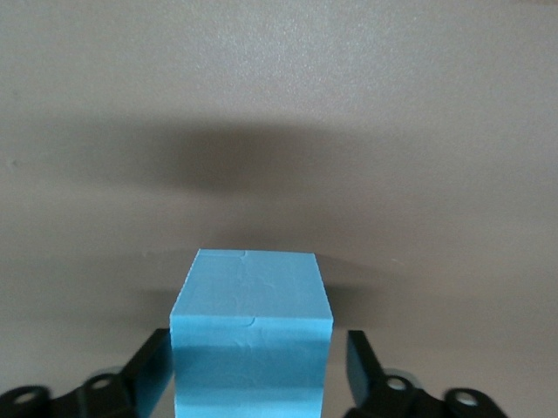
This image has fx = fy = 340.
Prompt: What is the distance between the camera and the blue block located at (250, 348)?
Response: 0.126 meters

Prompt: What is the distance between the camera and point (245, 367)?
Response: 0.129 meters

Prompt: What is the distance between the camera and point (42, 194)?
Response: 0.164 meters

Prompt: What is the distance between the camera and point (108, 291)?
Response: 0.183 meters

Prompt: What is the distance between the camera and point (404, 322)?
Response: 0.198 meters

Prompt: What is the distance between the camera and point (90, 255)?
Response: 0.176 meters

